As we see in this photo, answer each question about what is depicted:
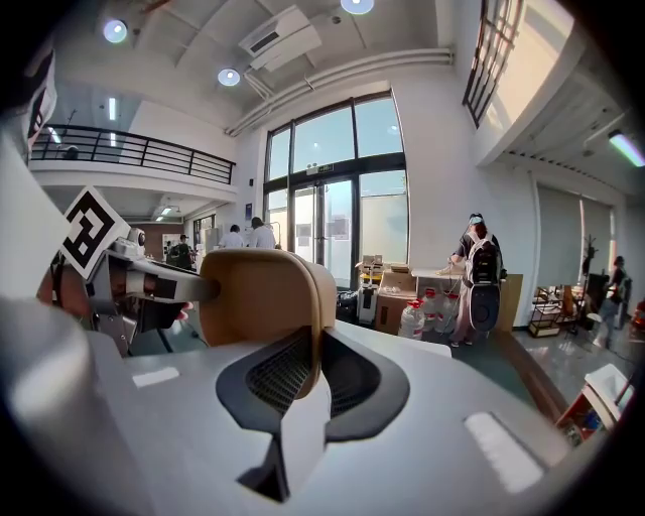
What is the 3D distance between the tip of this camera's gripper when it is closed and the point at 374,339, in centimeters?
54.3

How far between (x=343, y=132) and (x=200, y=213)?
6013 millimetres

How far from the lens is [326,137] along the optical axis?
9.563ft

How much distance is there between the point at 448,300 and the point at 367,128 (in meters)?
3.279

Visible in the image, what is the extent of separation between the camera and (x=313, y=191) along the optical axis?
315.2 cm

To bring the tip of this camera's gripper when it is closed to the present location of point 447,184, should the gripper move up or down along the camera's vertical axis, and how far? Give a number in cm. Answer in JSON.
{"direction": "up", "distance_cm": 106.5}

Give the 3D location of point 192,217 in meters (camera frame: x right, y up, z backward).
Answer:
(-5.938, 1.677, -5.799)

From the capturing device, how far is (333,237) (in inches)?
119.73

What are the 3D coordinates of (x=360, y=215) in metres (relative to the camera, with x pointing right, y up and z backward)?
(0.742, 0.706, -2.734)

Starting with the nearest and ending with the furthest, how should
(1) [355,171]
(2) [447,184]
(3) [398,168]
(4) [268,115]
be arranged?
(2) [447,184] < (3) [398,168] < (1) [355,171] < (4) [268,115]

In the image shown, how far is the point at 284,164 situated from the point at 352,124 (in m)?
1.862

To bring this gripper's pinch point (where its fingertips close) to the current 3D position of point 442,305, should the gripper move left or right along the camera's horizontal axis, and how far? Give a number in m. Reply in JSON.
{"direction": "right", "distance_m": 1.486}

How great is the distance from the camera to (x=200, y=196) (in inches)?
118.93

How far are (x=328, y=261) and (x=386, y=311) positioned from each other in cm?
168.4

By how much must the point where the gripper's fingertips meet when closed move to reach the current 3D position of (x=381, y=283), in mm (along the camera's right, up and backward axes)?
(861, -375, -1916)

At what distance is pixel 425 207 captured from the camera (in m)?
1.970

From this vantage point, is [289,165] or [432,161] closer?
[432,161]

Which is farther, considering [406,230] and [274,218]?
[274,218]

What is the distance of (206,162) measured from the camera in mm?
3228

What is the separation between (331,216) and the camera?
3028 millimetres

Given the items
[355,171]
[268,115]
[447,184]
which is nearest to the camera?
[447,184]

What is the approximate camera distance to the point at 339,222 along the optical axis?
2.950 m

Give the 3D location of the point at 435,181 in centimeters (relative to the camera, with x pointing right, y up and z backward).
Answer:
(173.7, 107.2, -184.6)

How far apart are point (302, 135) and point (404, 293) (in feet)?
13.100

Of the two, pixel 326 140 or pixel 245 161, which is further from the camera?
pixel 245 161

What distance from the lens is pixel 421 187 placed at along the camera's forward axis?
1969mm

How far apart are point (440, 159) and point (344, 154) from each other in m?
1.786
